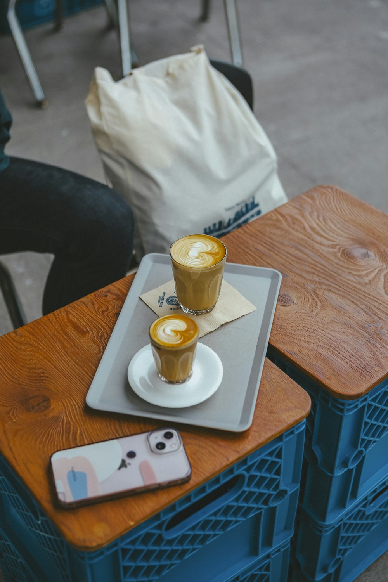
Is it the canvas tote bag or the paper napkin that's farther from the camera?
The canvas tote bag
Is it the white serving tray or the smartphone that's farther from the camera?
The white serving tray
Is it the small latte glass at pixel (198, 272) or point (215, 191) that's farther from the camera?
Point (215, 191)
